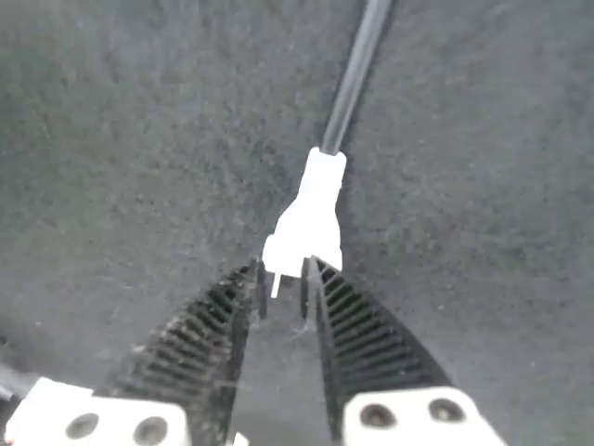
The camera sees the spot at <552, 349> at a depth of 143 mm.
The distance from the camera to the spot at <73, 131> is 119 mm.
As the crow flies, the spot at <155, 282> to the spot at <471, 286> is 106 mm.
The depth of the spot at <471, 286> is 132 mm.
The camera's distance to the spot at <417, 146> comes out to 108 mm.
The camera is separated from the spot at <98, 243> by 143 mm.
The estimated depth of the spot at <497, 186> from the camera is 111 mm.
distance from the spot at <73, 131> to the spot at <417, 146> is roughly 94 mm
